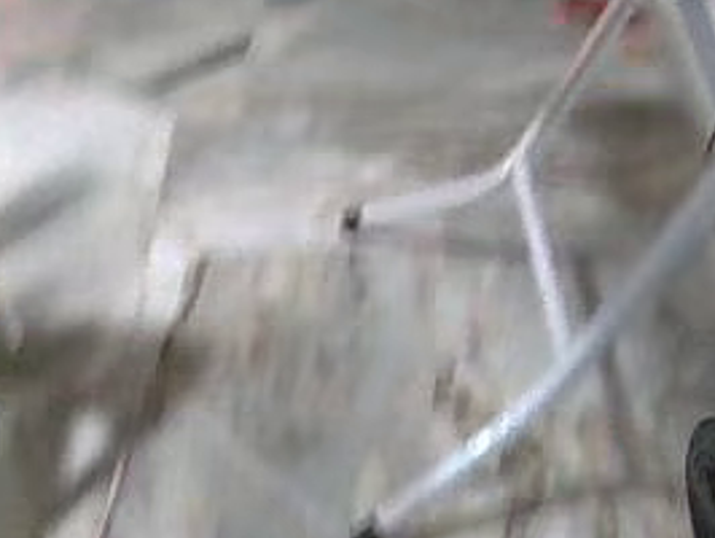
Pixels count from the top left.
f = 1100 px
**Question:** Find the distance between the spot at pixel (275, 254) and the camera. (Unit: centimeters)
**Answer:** Around 134 cm.

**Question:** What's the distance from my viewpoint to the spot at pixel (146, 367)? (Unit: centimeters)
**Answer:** Its depth is about 118 cm.

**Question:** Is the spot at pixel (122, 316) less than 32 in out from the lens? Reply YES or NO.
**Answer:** NO

